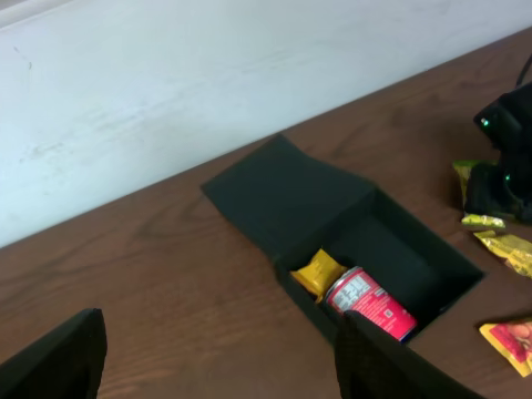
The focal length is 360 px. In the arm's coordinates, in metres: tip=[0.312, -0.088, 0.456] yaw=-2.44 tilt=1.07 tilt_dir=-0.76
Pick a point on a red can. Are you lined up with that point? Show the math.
Red can: at (356, 294)
Where the gripper would land if lowered straight down: below the image
Gap right in the image ≈ 0.113 m
Gap up in the image ≈ 0.140 m
Image right, in the arm's axes = (cos(yaw), sin(yaw)) = (cos(-2.44), sin(-2.44)) = (-0.764, -0.645)
Image up, in the arm's axes = (-sin(yaw), cos(yaw)) = (0.645, -0.764)
Move = gap right × image right + gap up × image up = 0.113 × (-0.764, -0.645) + 0.140 × (0.645, -0.764) = (0.004, -0.180) m
Target = tip + move = (0.312, -0.088) + (0.004, -0.180) = (0.316, -0.268) m
Length of the move = √(0.004² + (-0.180)²) = 0.180 m
Lined up (within 0.02 m)? 0.180 ≥ 0.02, so no
